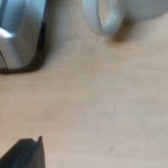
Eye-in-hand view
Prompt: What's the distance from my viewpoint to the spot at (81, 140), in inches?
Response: about 12.2 in

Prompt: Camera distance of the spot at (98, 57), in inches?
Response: about 13.8 in

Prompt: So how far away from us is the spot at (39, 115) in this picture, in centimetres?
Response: about 33.4 cm

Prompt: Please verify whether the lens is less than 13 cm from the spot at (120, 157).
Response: no

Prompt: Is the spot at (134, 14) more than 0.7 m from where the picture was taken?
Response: no

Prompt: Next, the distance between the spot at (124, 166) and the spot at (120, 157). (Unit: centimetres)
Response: about 0.8 cm

